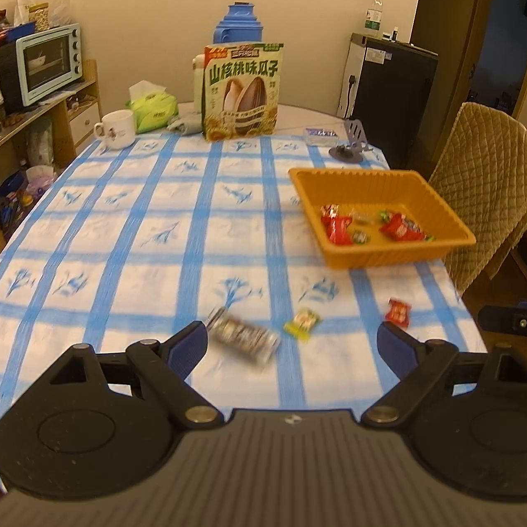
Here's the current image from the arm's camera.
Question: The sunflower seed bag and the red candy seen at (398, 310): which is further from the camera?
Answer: It would be the sunflower seed bag.

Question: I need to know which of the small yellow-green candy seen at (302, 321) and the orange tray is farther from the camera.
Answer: Farther: the orange tray

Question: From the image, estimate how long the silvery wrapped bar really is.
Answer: close to 8 centimetres

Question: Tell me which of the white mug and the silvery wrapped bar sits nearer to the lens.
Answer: It looks like the silvery wrapped bar is nearer.

